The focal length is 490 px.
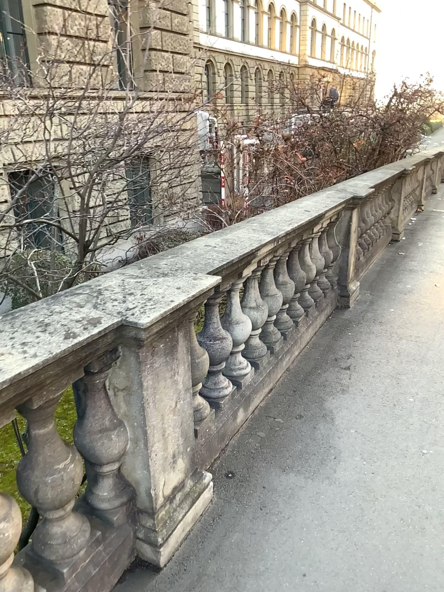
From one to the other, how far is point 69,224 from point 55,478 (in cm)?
107

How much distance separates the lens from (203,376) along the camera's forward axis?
2.49 m

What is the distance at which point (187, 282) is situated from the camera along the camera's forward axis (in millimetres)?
1779

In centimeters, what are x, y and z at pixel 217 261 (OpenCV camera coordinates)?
(-2, -12, 207)

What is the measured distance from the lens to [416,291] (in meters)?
4.84

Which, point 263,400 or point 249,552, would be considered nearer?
point 249,552

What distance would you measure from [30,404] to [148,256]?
93 cm

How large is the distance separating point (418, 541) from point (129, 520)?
1165mm

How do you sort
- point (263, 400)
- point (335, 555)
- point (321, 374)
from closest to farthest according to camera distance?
1. point (335, 555)
2. point (263, 400)
3. point (321, 374)

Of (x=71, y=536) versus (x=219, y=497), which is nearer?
(x=71, y=536)

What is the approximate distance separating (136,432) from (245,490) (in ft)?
2.52

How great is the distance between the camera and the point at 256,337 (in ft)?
9.66

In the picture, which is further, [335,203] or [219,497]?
[335,203]

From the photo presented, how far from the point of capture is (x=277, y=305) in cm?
318

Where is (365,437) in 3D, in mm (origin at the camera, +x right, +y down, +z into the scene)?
(779, 797, 2646)

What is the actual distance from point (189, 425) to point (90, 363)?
25.6 inches

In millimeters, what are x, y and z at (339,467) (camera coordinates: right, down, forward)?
(586, 875, 2414)

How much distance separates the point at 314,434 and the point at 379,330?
5.37ft

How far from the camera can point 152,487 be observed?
184 centimetres

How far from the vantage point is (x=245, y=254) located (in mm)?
2316

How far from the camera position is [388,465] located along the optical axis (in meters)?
2.43

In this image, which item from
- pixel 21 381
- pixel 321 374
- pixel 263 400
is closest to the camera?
pixel 21 381

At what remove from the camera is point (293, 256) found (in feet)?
11.2
